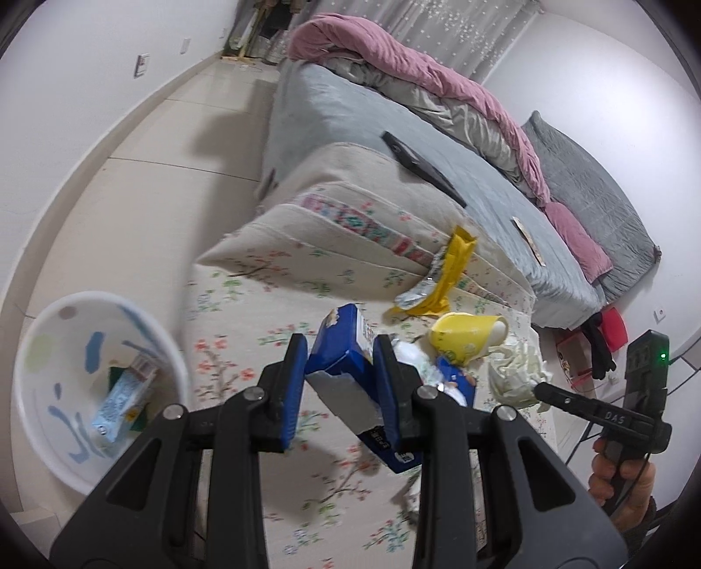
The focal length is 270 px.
Query: am i right that the spot at [419, 323] is further from camera than the spot at [234, 243]
[A] Yes
[B] No
Result: A
Query: need distance the spot at [419, 323] to the spot at [200, 324]
[A] 25.0 cm
[B] 47.4 cm
Result: A
Query: Work out whether the spot at [284, 163] or the spot at [334, 233] is the more distant one.
[A] the spot at [334, 233]
[B] the spot at [284, 163]
Result: B
